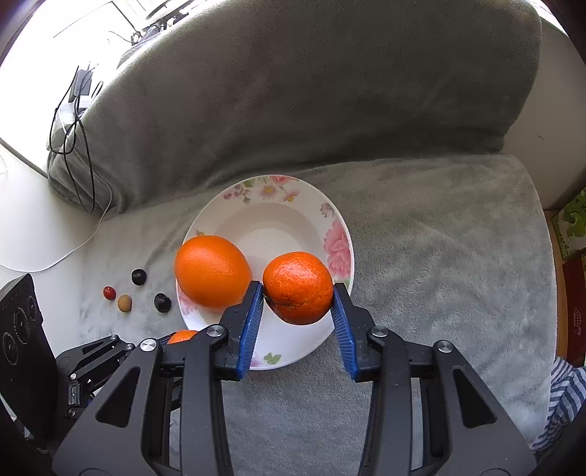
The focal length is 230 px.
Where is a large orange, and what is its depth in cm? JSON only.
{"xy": [297, 285], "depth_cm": 10.4}
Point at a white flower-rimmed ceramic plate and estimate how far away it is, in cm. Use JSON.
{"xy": [269, 215], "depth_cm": 22.4}
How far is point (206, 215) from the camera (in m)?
0.234
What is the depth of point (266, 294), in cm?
11.4
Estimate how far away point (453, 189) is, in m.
0.178
